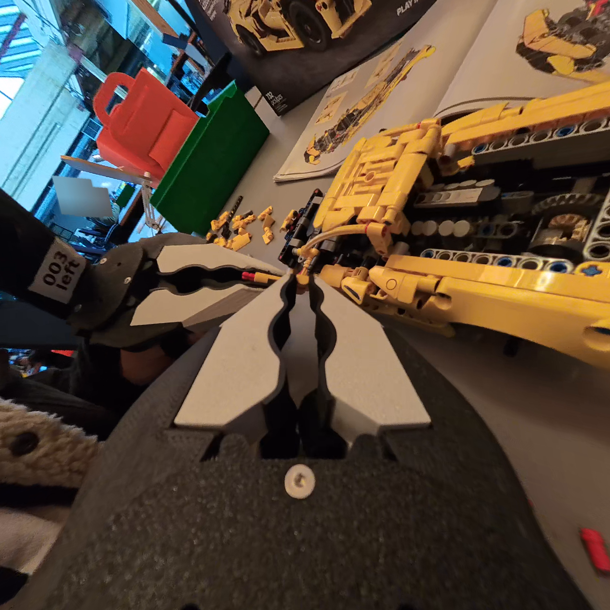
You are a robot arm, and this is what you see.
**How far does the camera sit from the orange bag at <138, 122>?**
roughly 860 millimetres

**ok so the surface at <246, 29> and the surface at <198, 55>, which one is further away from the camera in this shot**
the surface at <198, 55>

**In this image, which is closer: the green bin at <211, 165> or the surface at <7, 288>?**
the surface at <7, 288>

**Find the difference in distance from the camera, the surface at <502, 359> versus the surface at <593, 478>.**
roughly 33 millimetres

